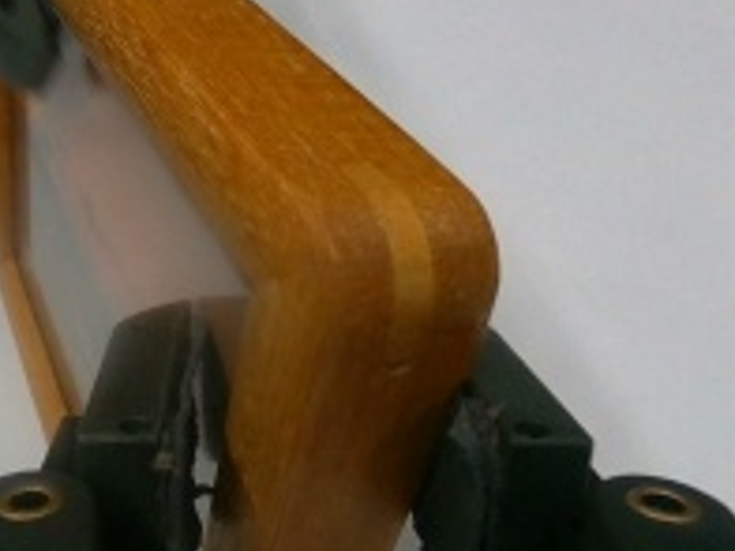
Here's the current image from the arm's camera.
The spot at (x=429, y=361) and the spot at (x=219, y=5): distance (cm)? 5.5 cm
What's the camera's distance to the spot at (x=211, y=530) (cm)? 8.9 cm
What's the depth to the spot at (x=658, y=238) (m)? 0.284 m
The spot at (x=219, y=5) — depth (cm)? 10.4 cm
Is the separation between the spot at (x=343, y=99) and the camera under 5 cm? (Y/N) N
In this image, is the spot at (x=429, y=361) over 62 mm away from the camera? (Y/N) Y
